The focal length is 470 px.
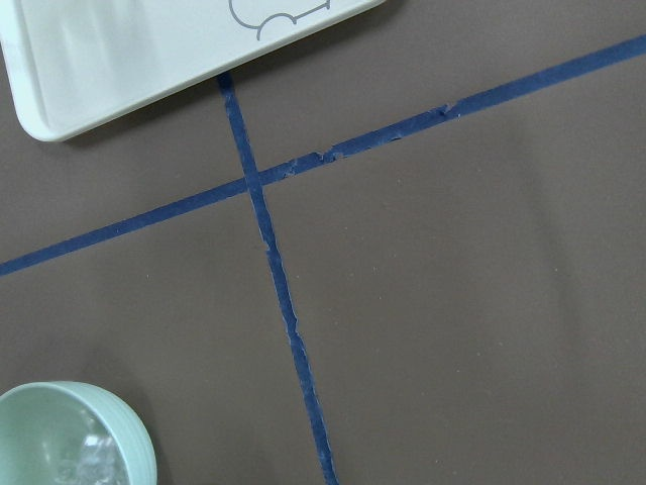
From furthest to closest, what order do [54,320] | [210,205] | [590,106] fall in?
[54,320] > [210,205] > [590,106]

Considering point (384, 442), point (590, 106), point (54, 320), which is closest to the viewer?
point (590, 106)

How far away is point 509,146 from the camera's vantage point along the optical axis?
0.892 feet

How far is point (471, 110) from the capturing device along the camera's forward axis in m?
0.277

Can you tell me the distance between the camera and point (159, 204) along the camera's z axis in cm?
33.7

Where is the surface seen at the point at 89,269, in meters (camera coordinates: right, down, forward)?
(-0.179, 0.022, 0.355)

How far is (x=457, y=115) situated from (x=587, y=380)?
16.9 centimetres

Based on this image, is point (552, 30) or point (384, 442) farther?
point (384, 442)

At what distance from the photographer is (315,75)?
0.303m

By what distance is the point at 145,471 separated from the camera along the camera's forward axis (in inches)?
11.70

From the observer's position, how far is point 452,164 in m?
0.281

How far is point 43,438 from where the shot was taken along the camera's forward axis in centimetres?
34.7

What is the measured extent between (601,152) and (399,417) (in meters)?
0.195

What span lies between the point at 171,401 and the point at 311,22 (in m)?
0.279

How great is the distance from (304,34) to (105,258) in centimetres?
21.6

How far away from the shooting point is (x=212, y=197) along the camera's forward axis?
0.325 metres

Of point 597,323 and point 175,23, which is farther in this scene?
point 175,23

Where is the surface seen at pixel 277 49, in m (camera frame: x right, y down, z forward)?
(-0.031, -0.127, 0.310)

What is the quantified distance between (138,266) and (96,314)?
0.054 metres

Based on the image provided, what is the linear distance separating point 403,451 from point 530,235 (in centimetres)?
15.3

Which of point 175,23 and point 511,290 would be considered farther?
point 175,23

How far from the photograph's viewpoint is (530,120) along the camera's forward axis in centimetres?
26.9

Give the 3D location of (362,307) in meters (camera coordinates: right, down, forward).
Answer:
(0.025, 0.042, 0.297)
